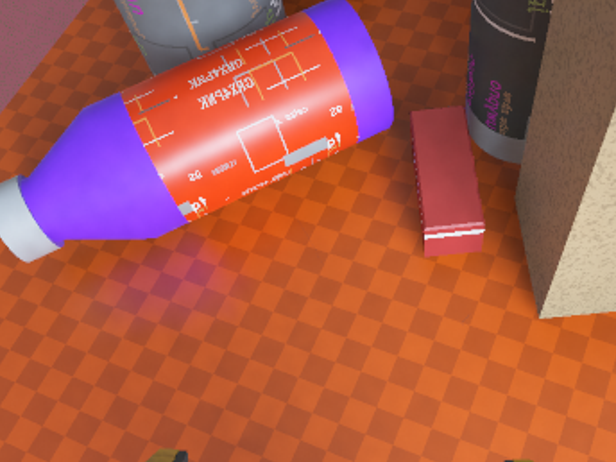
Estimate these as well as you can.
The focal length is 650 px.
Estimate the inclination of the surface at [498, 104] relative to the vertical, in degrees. About 0°
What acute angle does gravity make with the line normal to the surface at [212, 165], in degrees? About 66°
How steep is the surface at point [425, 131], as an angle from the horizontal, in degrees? About 0°
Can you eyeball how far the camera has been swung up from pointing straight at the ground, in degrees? About 33°
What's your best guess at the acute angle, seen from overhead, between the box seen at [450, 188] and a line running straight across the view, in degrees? About 89°
